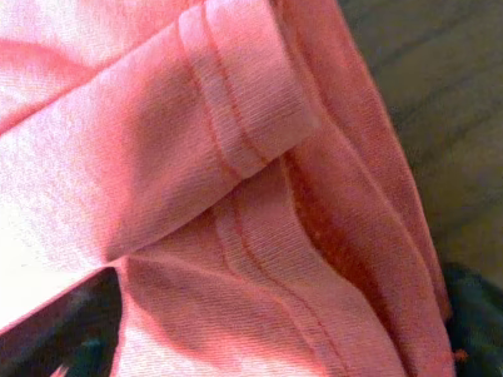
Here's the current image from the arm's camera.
Along the camera's viewing axis, the fabric seen at (135,124) is 9 centimetres out.
The planar move that aligns the end effector with the fabric seen at (135,124) is 3 centimetres to the left and 4 centimetres up.
